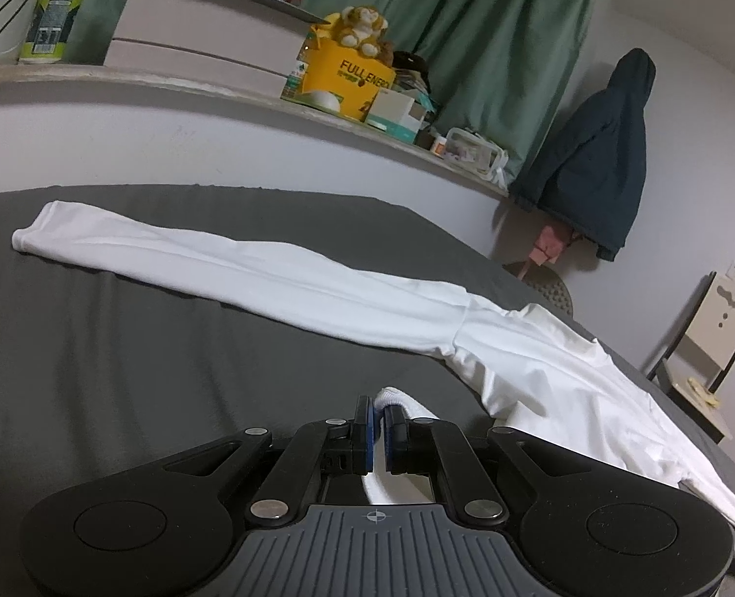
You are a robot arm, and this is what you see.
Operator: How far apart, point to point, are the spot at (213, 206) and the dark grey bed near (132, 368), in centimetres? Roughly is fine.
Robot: About 31 centimetres.
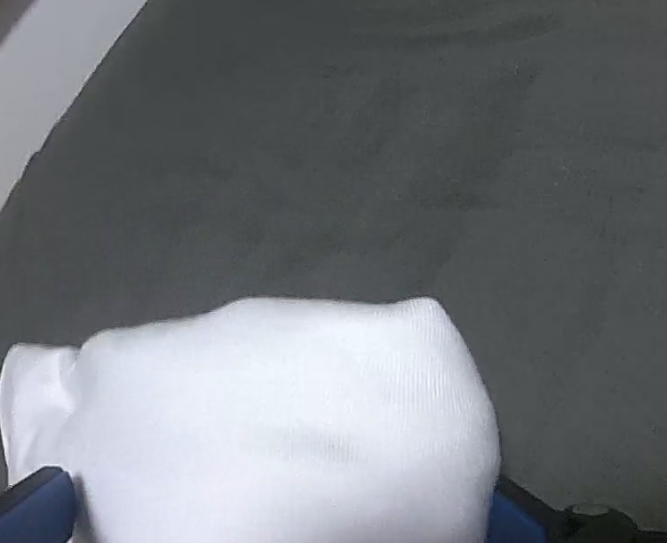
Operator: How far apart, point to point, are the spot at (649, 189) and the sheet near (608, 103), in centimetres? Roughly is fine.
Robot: About 4 centimetres.
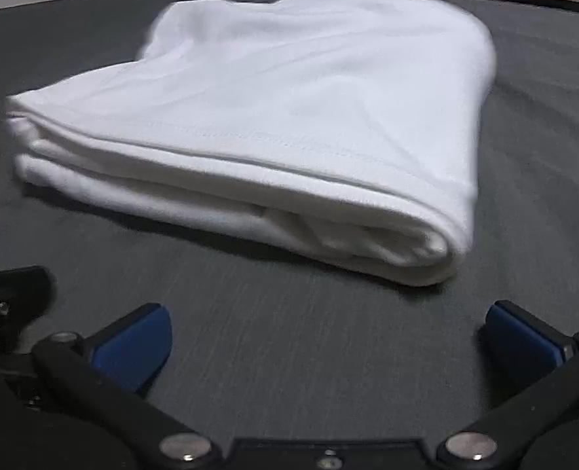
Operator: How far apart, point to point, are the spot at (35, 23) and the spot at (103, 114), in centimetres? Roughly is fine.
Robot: About 55 centimetres.
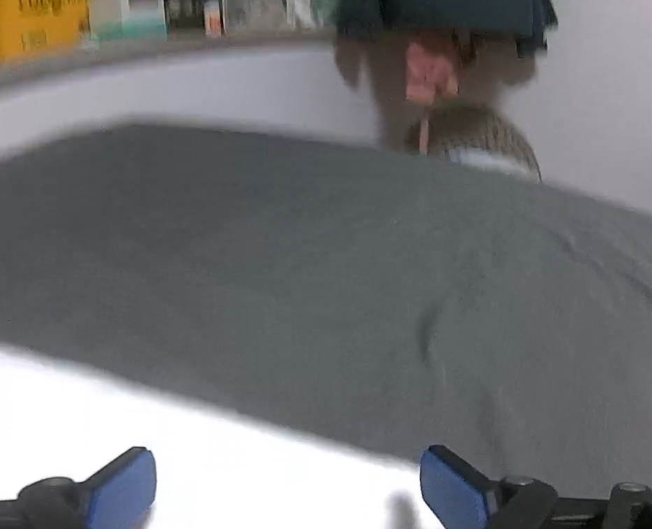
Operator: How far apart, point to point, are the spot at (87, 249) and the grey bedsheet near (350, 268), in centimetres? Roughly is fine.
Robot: About 22 centimetres.
